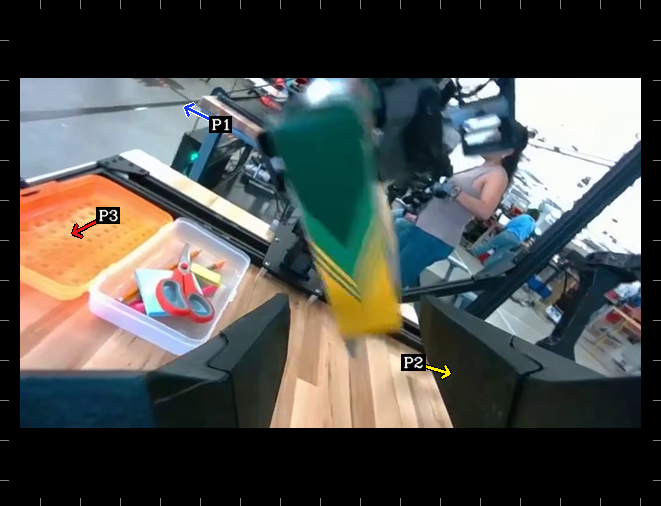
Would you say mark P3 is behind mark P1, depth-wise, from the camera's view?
Nope
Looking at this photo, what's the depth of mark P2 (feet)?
0.3 feet
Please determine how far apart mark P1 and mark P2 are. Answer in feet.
15.0 feet
